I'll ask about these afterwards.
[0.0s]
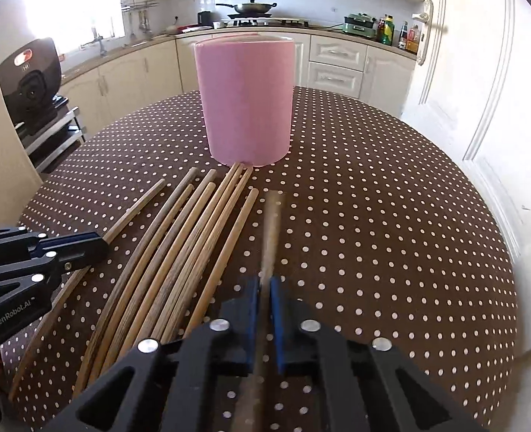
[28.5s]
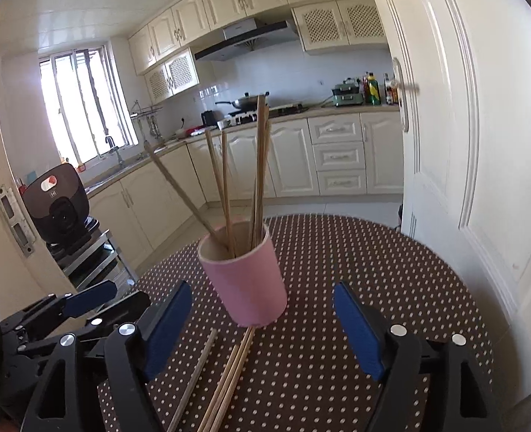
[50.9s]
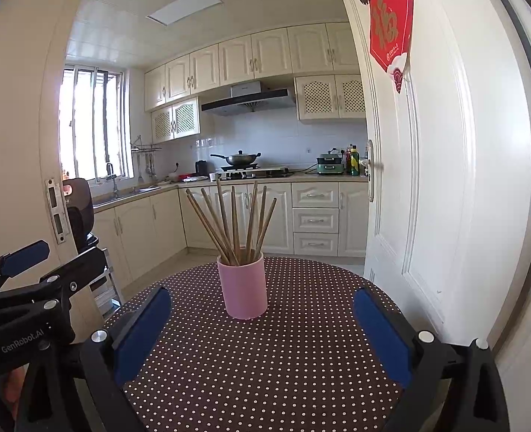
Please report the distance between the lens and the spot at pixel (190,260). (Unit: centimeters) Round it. 223
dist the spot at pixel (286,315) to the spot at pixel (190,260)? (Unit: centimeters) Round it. 203
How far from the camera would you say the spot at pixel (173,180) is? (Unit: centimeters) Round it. 265
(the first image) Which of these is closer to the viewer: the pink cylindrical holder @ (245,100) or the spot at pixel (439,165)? pink cylindrical holder @ (245,100)
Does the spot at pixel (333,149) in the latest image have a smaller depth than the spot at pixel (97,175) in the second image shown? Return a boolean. False
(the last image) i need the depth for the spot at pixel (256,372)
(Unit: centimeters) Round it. 26
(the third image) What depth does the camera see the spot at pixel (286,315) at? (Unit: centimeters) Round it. 38
